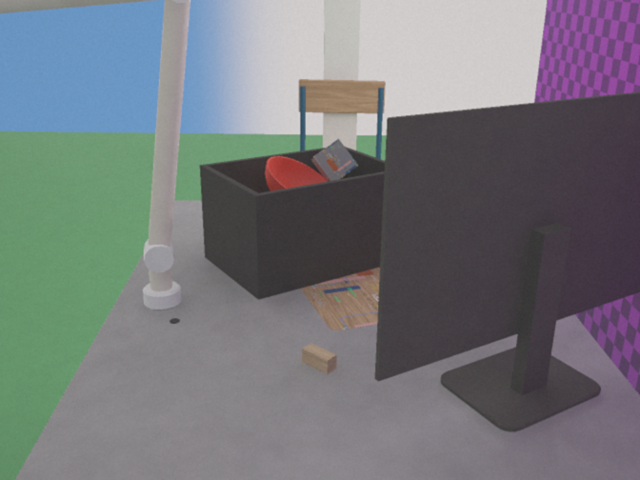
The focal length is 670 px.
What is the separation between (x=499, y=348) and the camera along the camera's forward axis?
3.932ft

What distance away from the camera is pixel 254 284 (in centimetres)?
137.1

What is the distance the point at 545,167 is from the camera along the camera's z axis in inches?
36.99

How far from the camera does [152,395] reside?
41.73 inches

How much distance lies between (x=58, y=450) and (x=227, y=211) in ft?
2.01

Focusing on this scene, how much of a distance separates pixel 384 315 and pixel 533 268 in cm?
25.7

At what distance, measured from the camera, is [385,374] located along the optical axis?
2.987 feet

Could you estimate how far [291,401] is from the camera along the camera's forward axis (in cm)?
104.6

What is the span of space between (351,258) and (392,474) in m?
0.64

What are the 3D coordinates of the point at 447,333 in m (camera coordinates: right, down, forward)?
(0.180, 0.133, 0.948)

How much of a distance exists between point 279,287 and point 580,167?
25.78 inches

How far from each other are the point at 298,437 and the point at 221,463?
0.12 metres

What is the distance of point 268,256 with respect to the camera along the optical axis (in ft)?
4.43

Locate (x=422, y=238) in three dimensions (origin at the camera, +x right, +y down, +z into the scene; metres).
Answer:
(0.132, -0.002, 0.864)

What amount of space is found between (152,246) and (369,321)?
17.06 inches

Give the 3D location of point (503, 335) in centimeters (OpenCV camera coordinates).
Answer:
(27.9, 14.6, 101.4)

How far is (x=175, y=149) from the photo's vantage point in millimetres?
1239

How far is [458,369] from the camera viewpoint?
1115 mm
